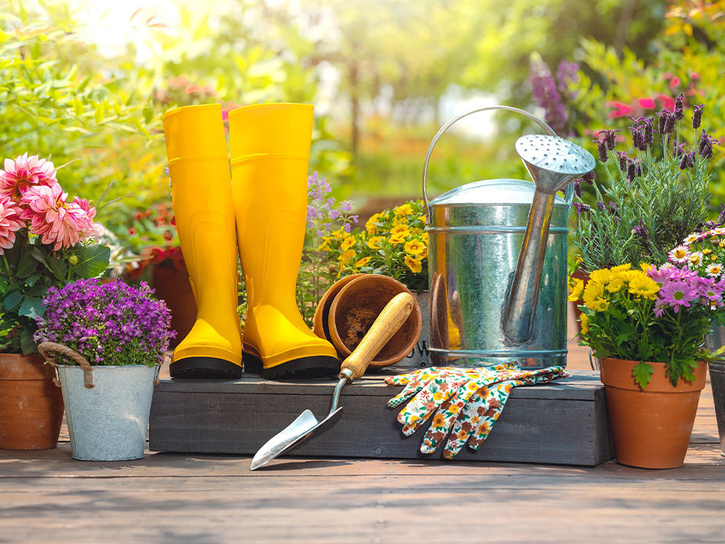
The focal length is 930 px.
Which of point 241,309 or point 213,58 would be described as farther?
point 213,58

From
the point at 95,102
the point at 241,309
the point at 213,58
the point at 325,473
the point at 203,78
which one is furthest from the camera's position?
the point at 213,58

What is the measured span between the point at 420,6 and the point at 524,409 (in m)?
10.8

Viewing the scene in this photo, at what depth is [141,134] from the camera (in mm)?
3574

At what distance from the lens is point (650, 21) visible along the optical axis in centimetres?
948

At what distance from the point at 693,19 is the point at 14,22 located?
2945 millimetres

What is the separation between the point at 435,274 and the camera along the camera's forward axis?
8.15 ft

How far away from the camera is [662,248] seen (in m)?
2.62

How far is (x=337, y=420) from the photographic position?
86.3 inches

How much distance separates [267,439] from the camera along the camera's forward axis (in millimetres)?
2286

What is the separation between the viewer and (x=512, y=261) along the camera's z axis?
238 cm

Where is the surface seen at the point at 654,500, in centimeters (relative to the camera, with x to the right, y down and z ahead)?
(57, 44, 176)

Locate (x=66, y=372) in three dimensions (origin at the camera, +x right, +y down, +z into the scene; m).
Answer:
(-0.68, 0.23, 2.21)

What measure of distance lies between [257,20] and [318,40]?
1.28 meters

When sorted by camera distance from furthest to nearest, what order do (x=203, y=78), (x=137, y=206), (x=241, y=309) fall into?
(x=203, y=78), (x=137, y=206), (x=241, y=309)

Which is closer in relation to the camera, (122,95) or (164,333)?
(164,333)

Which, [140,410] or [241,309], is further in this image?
[241,309]

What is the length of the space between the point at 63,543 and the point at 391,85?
1404cm

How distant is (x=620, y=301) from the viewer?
202 cm

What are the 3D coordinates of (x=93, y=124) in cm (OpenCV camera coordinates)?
(-99, -55, 355)

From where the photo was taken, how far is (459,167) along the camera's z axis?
38.1 feet

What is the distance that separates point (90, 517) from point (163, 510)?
0.42 feet

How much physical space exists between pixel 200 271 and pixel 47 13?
5.80ft
